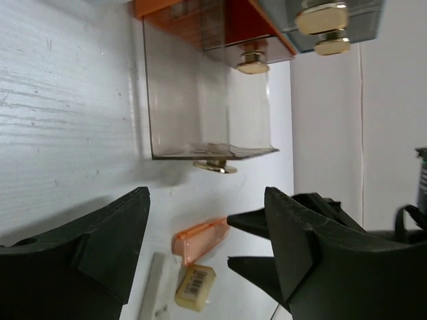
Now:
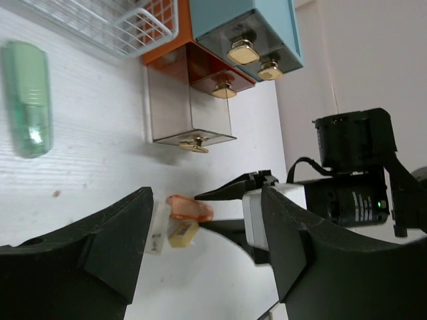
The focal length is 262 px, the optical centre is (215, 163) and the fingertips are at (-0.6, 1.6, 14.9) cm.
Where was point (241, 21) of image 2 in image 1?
out of view
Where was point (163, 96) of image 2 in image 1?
[167, 72]
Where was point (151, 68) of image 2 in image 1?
[149, 24]
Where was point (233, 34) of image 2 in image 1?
out of view
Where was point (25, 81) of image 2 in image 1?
out of view
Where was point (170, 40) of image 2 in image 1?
out of view
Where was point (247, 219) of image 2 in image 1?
out of view
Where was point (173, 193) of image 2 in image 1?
[181, 227]
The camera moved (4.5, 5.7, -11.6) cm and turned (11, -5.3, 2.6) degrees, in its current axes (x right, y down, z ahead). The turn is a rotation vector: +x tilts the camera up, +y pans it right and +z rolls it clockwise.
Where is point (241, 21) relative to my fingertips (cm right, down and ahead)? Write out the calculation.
Match in image 1: out of view, so can't triangulate
Depth ≈ 24.6 cm
Right of the camera ≈ 2.5 cm
Down from the camera ≈ -13.5 cm
Offset = (right, down, depth) − fingertips = (2.5, -13.5, 24.6) − (-0.6, 1.6, 14.9) = (3.1, -15.1, 9.7) cm
Would closing now pinch that exact spot? no
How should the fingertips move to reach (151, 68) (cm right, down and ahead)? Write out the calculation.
Match in image 1: (149, 24)
Lens distortion: small
Without the rotation = (149, 24) rotated by (-11, 5.3, -2.6) degrees = (174, 87)
Shift in x = 174 − 151 = 23 px
Pixels from centre = 174 − 215 = -41 px
Depth = (focal length × move right − pixels from centre × move ahead) ÷ shift = (262 × 4.5 − (-41) × (-11.6)) ÷ 23 = (1179 − 475.6) ÷ 23 = 703.4 ÷ 23 = 30.6 cm
Right of the camera = (x − centre x) × depth ÷ focal length = (151 − 215) × 30.6 ÷ 262 = -7.5 cm
Down from the camera = (y − centre y) × depth ÷ focal length = (68 − 163) × 30.6 ÷ 262 = -11.1 cm
Offset = (right, down, depth) − fingertips = (-7.5, -11.1, 30.6) − (-0.6, 1.6, 14.9) = (-6.9, -12.7, 15.7) cm
Would closing now pinch that exact spot? no
